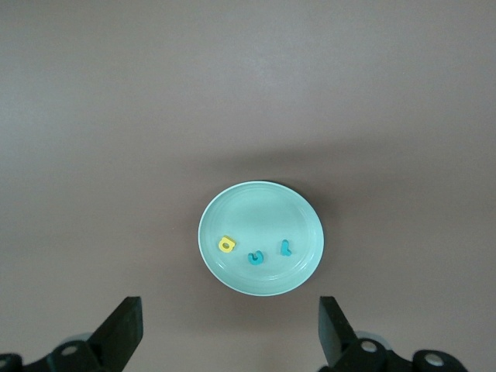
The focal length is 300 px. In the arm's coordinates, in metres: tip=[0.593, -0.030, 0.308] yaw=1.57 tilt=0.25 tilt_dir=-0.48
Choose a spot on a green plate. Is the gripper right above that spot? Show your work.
Green plate: at (232, 202)
Where the gripper would land: (266, 167)
Error right in the image ~ -0.054 m
Error up in the image ~ -0.056 m
Image right, in the arm's axes = (cos(yaw), sin(yaw)) = (cos(1.57), sin(1.57)) = (0.001, 1.000)
Image up, in the arm's axes = (-sin(yaw), cos(yaw)) = (-1.000, 0.001)
Move = error right * image right + error up * image up = -0.054 * (0.001, 1.000) + (-0.056) * (-1.000, 0.001) = (0.056, -0.054) m
New position = tip + move = (0.593, -0.030) + (0.056, -0.054) = (0.649, -0.084) m
Length of the move = sqrt(0.056**2 + (-0.054)**2) = 0.078 m
Lined up (within 0.02 m)? 0.078 >= 0.02, so no
